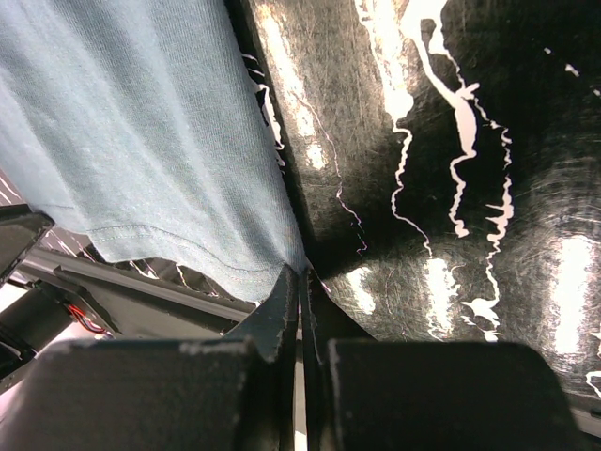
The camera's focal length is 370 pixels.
Depth to the spot at pixel <519, 34>, please.
A) 0.11 meters
B) 0.04 meters
C) 0.07 meters
D) 0.20 meters

C)

Which sits in front relative to the camera, the spot at pixel <349, 230> or the spot at pixel <377, 91>?
A) the spot at pixel <377, 91>
B) the spot at pixel <349, 230>

A)

How far does the spot at pixel <488, 245> lie from the point of view of this shot?
A) 0.10 meters
B) 0.07 meters

A)

